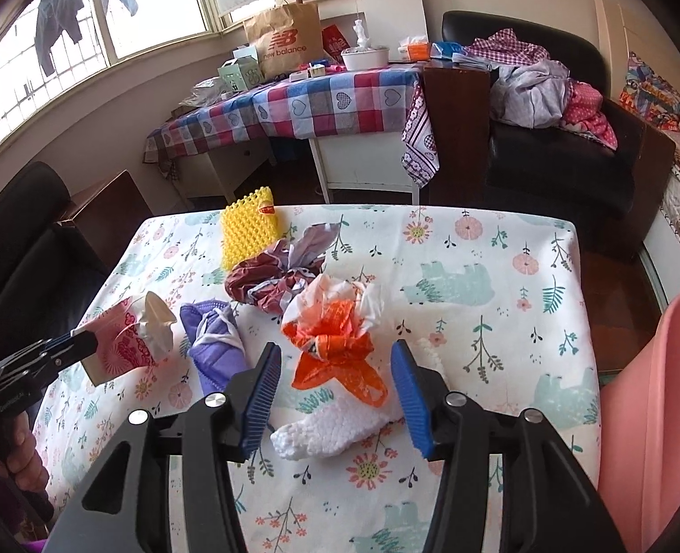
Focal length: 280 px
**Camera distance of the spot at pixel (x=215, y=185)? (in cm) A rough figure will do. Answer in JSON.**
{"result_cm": 119}

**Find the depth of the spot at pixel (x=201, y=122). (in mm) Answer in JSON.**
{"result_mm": 904}

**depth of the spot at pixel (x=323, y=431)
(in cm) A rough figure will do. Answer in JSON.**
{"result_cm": 12}

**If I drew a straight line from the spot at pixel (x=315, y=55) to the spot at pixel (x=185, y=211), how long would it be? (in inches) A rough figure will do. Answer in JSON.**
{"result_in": 44}

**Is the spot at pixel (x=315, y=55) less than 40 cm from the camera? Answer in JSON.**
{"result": false}

